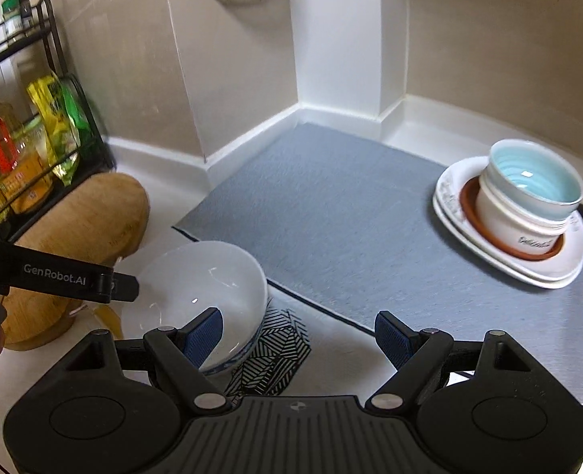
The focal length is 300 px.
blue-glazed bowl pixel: <539, 183>
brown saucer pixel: <475, 216>
